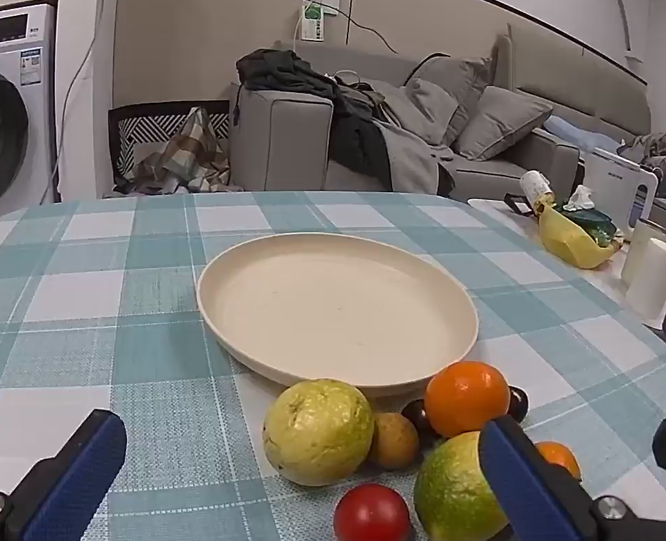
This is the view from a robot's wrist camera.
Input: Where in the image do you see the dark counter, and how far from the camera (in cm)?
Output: Not found
Input: which of the teal checked tablecloth seen at (72, 309) and pixel (605, 16) does the camera see from farther away
Output: pixel (605, 16)
Input: Find the cream plate and give the pixel.
Output: (338, 315)
Input: Could you tell me how far apart pixel (427, 234) and pixel (203, 469) really are? Report lengths in cm.
Output: 38.3
Input: Which sits in front relative to the camera, the low side table or pixel (456, 253)?
Output: pixel (456, 253)
Input: Depth of pixel (466, 282) from the viewer? Report lengths in cm.
Output: 39.4
Input: Work out how far the yellow bag is from the camera's viewpoint. Report lengths in cm.
Output: 70.0
